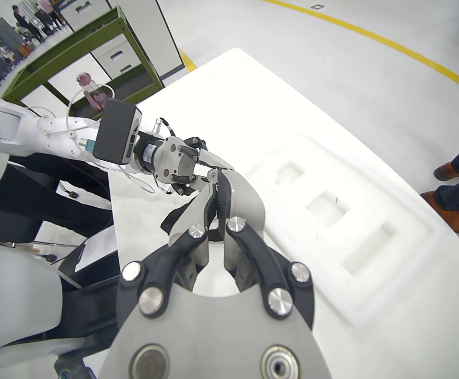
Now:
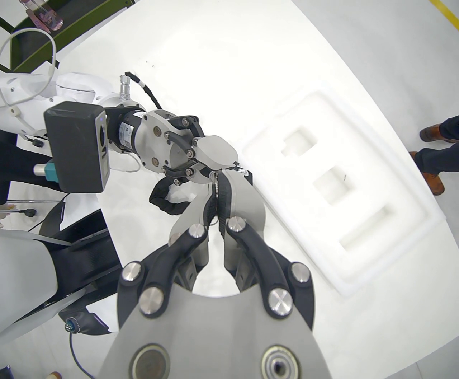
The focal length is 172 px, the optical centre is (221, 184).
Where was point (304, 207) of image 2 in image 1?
[301, 230]
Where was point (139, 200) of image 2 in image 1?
[151, 230]
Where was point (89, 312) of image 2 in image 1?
[85, 366]
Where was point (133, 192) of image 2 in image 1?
[147, 224]
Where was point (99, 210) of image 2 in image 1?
[115, 252]
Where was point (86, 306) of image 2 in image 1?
[84, 358]
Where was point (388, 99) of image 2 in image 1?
[391, 144]
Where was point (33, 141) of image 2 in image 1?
[70, 193]
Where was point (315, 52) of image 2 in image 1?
[299, 106]
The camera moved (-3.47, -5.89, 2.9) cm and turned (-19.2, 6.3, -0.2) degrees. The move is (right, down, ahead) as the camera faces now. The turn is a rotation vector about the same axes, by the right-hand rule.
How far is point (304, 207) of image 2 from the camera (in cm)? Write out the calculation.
Match in image 1: (301, 230)
Lens distortion: small
Corrected for the turn = (301, 230) rotated by (19.2, -6.3, 0.2) degrees = (277, 171)
Disparity in y = 171 - 207 = -36 px
Pixels from centre = 171 - 184 = -13 px
Depth = (focal length · move down - pixels from centre · move ahead) / disparity = (172 · (-5.89) - (-13) · 2.9) / (-36) = (-1013.08 - (-37.7)) / (-36) = -975.38 / (-36) = 27.1 cm
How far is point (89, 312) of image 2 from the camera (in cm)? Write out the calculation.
Match in image 1: (85, 366)
Lens distortion: too large to triangulate
Depth by eye ≈ 60.7 cm
